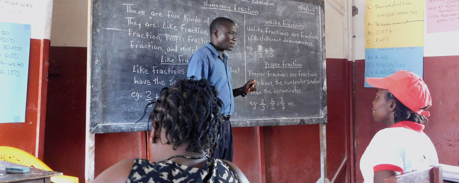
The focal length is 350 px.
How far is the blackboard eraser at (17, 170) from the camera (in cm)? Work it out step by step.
Opposite edges: (5, 169), (29, 169)
True size ≈ 10.9 cm
Size in pixels = 29 - 5 = 24 px
Distance from the camera = focal length * true size / size in pixels = 350 * 10.9 / 24 = 159.0 cm
